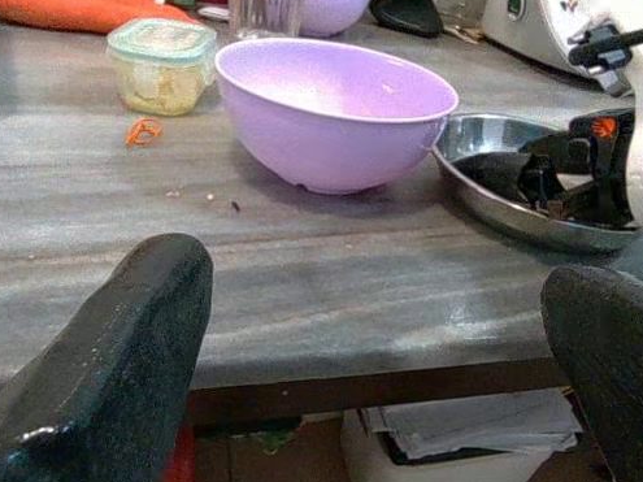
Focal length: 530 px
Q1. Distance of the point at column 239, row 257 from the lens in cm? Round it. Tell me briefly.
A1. Roughly 26 cm from the viewpoint.

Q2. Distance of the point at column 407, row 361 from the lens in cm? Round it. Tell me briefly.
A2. Roughly 23 cm from the viewpoint.

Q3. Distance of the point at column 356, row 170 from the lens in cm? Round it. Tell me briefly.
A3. Roughly 28 cm from the viewpoint.

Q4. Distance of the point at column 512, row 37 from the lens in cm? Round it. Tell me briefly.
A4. Roughly 72 cm from the viewpoint.

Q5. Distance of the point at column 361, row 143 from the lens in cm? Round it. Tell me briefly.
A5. Roughly 27 cm from the viewpoint.

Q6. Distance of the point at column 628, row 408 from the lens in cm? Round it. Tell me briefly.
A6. Roughly 7 cm from the viewpoint.

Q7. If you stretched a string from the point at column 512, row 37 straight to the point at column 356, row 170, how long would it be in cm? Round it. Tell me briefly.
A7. 56 cm or so.

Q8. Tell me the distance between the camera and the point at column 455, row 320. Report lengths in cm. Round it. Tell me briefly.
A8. 24 cm or so.

